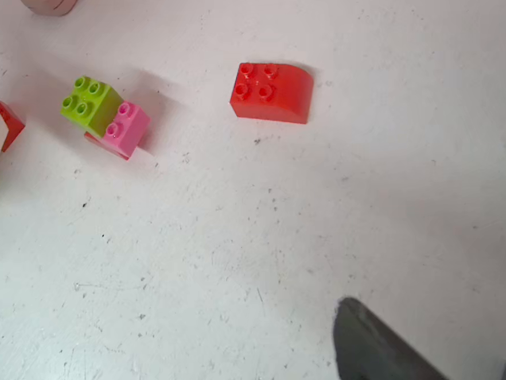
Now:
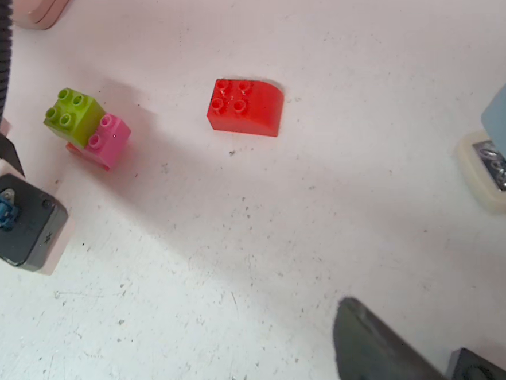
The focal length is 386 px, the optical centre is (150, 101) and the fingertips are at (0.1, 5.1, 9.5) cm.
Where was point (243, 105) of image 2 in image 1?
[269, 90]
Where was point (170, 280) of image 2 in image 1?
[192, 274]
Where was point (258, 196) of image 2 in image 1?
[286, 187]
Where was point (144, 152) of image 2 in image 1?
[165, 141]
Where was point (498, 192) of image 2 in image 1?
out of view
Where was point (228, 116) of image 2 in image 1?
[252, 103]
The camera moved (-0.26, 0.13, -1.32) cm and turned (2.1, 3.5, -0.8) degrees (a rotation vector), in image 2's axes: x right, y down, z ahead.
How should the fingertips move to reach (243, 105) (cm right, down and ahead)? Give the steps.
Match in image 1: (269, 90)
Lens distortion: small
With the camera's turn undone = (269, 90) rotated by (-2.1, -3.5, 0.8) degrees = (244, 106)
Disparity in x = 244 - 243 = 1 px, too small to triangulate
Depth ≈ 27.2 cm
Right of the camera = (x - centre x) · depth / focal length = (243 - 150) · 27.2 / 386 = 6.6 cm
Down from the camera = (y - centre y) · depth / focal length = (105 - 101) · 27.2 / 386 = 0.3 cm
From the fingertips = (right, down, depth) - fingertips = (6.6, 0.3, 27.2) - (0.1, 5.1, 9.5) = (6.5, -4.8, 17.7) cm
Between the fingers? no
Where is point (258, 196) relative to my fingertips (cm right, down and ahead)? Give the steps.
Match in image 1: (286, 187)
Lens distortion: small
With the camera's turn undone = (286, 187) rotated by (-2.1, -3.5, 0.8) degrees = (260, 202)
Disparity in y = 202 - 196 = 6 px, too small to triangulate
Depth ≈ 25.9 cm
Right of the camera ≈ 7.3 cm
Down from the camera ≈ 6.0 cm
From the fingertips = (right, down, depth) - fingertips = (7.3, 6.0, 25.9) - (0.1, 5.1, 9.5) = (7.2, 0.9, 16.4) cm
Between the fingers? no
